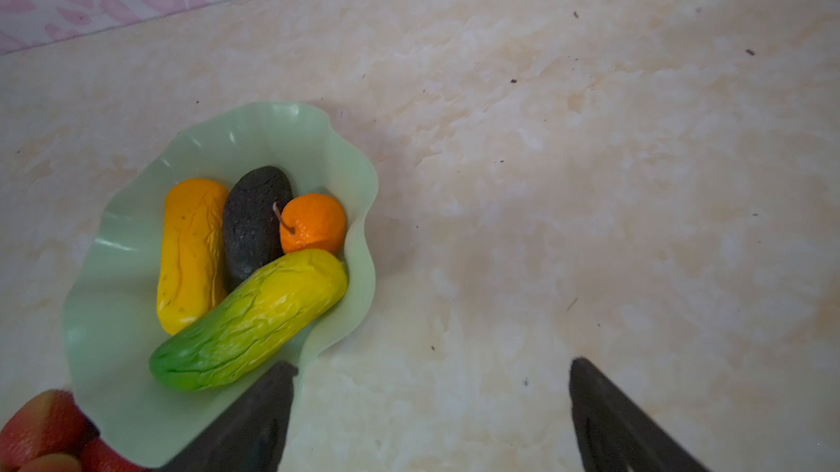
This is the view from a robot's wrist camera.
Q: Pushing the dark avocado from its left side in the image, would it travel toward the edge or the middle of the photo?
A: the middle
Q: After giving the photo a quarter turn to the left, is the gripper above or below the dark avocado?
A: above
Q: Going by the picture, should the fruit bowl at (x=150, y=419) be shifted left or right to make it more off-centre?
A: left
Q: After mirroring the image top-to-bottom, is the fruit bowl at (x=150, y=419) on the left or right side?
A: left
